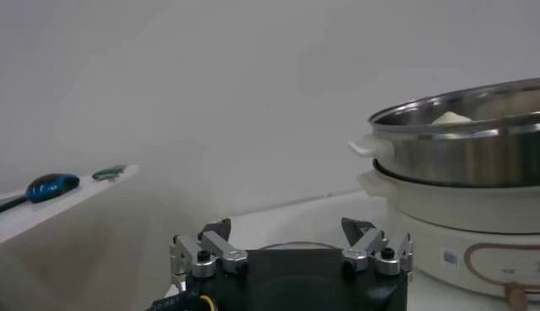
sensor-to-pixel [327, 26] distance ... 634 millimeters.
sensor-to-pixel [72, 27] distance ... 637 millimeters.
sensor-to-pixel [89, 138] distance ... 706 millimeters.
sensor-to-pixel [472, 247] distance ... 314 millimeters.
sensor-to-pixel [45, 28] distance ... 638 millimeters.
sensor-to-pixel [366, 218] distance ... 578 millimeters.
pixel [496, 17] depth from viewpoint ... 618 millimeters.
